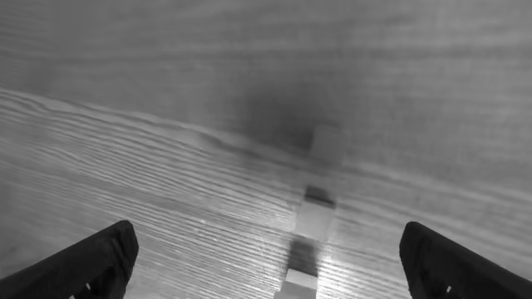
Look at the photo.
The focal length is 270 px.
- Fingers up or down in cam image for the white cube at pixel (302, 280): down
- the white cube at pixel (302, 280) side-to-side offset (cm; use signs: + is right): 2.8
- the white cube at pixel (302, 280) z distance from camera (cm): 21.5
